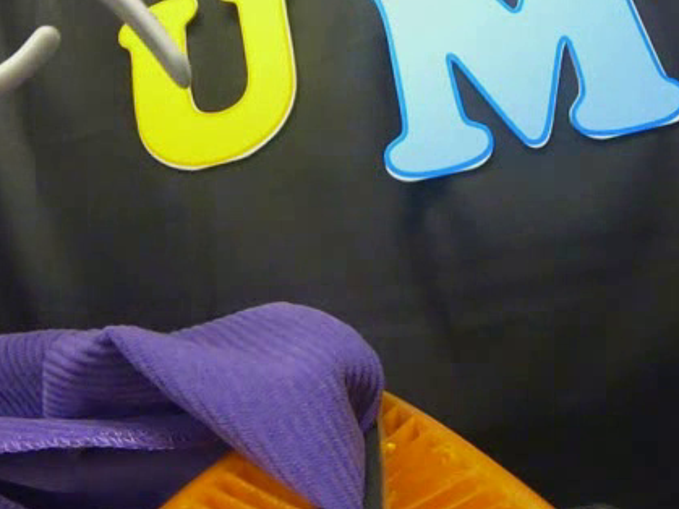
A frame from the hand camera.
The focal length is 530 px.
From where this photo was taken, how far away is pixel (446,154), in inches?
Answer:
Roughly 20.5 in from the viewpoint.
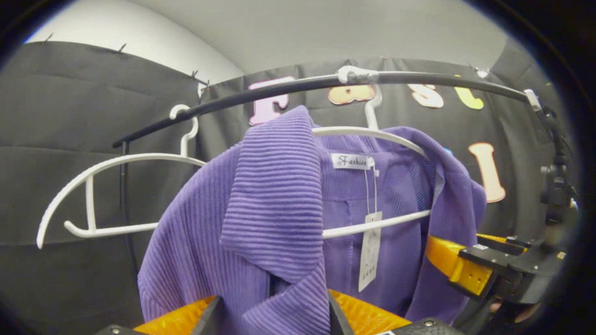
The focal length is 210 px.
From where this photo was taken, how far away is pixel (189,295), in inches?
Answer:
Roughly 3.8 in from the viewpoint.
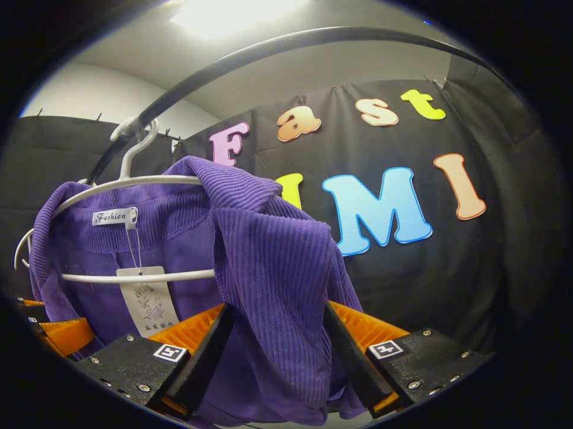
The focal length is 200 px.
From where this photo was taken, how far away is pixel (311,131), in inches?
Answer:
Roughly 30.8 in from the viewpoint.
